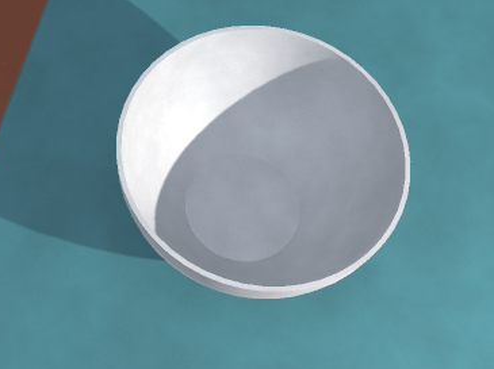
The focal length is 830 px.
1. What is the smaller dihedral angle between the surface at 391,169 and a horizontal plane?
79°
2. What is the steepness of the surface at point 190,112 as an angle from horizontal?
56°
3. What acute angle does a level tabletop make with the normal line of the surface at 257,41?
7°
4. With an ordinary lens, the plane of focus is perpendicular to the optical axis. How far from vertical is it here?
64°
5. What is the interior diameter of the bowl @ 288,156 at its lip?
14 cm
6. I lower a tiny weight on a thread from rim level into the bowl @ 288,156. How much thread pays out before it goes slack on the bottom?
7 cm
